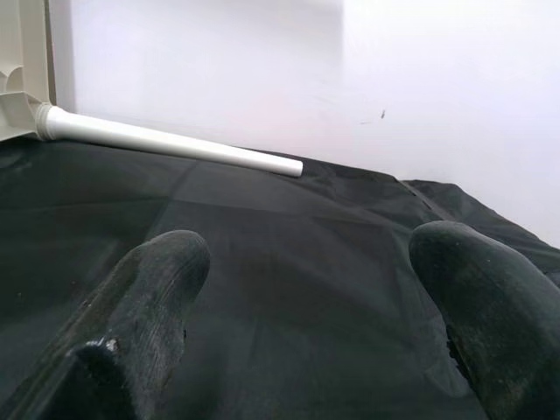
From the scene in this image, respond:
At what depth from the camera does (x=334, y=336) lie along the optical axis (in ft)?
0.754

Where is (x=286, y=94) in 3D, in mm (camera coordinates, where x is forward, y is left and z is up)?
(588, -13, 185)

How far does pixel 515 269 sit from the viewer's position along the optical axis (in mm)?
70

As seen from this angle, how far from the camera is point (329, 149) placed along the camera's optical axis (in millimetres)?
629

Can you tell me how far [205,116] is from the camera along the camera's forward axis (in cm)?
58.9

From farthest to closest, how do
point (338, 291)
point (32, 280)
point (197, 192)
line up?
point (197, 192) > point (338, 291) > point (32, 280)

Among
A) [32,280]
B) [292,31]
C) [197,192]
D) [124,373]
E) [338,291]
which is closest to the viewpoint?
[124,373]

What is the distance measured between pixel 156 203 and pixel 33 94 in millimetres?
240

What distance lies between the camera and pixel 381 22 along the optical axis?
55.2cm

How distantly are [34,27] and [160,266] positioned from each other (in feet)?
1.654

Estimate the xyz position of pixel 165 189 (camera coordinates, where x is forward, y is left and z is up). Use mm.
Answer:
(413, 132, 19)

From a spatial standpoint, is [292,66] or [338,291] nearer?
[338,291]

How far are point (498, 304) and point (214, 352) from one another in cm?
16.3

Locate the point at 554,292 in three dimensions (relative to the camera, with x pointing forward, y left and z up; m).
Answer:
(0.064, -0.050, -0.016)

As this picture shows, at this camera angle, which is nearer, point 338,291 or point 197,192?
point 338,291

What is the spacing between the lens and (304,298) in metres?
0.263

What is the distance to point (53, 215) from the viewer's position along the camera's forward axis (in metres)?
0.323

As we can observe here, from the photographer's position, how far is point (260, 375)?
18.8 centimetres

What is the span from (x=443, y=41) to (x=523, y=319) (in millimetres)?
628

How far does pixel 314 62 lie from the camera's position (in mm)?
570

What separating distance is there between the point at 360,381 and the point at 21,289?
214mm

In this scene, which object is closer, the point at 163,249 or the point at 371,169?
the point at 163,249

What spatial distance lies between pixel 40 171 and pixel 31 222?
5.23 inches
